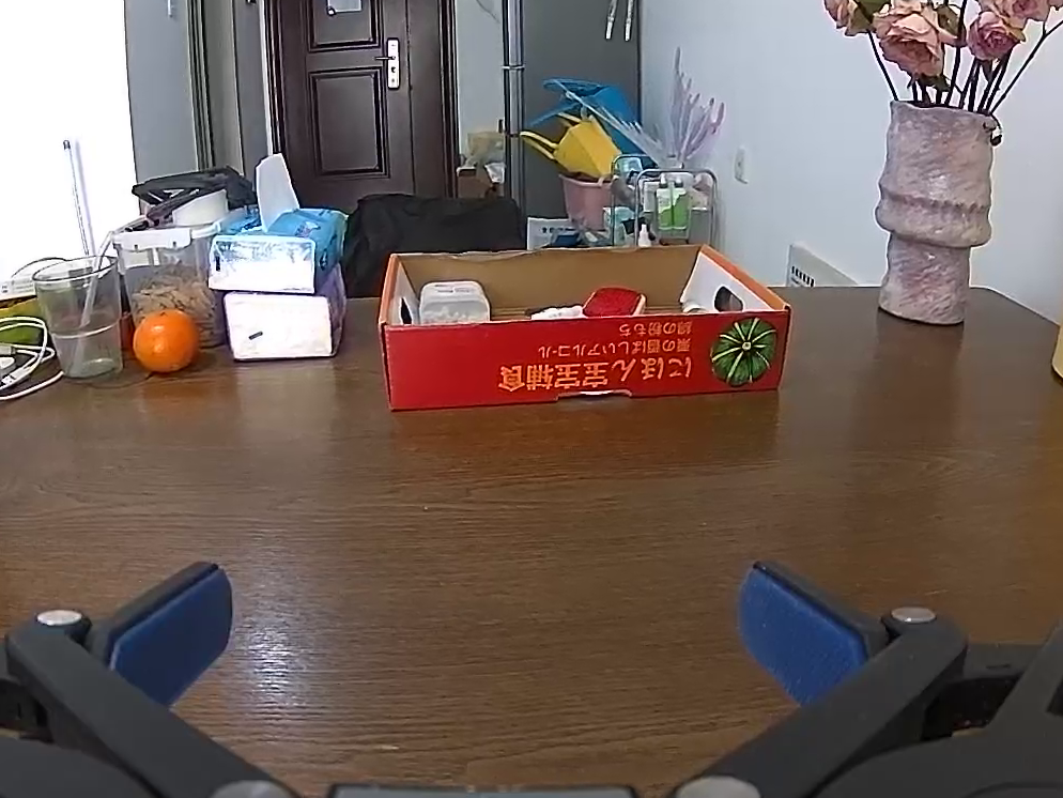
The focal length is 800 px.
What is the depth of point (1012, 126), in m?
0.929
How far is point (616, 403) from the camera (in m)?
0.630
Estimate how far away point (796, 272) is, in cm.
178.1
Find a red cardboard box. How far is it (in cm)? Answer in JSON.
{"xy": [726, 347], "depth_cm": 63.0}
